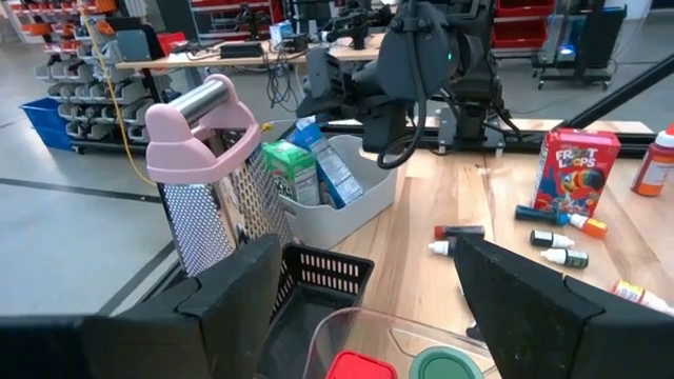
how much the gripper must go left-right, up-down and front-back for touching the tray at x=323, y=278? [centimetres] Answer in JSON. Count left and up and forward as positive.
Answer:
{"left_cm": 3.0, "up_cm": -18.1, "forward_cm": 25.3}
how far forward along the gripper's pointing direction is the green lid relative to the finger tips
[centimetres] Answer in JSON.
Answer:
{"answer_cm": 7.2}
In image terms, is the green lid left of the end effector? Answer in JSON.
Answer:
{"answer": false}
